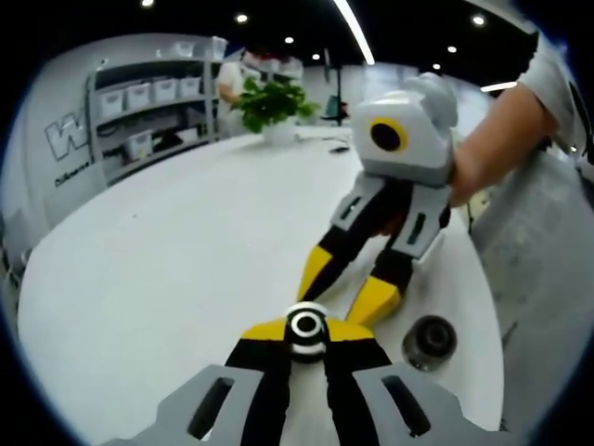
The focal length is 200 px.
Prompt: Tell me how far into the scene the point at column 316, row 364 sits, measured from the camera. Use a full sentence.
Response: The camera is separated from the point at column 316, row 364 by 0.113 m.

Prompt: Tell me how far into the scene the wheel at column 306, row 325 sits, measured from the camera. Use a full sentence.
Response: The camera is separated from the wheel at column 306, row 325 by 0.123 m.

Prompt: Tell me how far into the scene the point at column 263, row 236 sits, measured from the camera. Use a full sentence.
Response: The camera is separated from the point at column 263, row 236 by 0.241 m.

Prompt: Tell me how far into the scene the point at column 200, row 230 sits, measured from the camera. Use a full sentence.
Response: The camera is separated from the point at column 200, row 230 by 0.253 m.

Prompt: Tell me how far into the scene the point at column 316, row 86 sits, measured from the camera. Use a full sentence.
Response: The camera is separated from the point at column 316, row 86 by 4.100 m.

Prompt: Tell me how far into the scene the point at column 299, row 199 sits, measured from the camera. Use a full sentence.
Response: The camera is separated from the point at column 299, row 199 by 0.326 m.

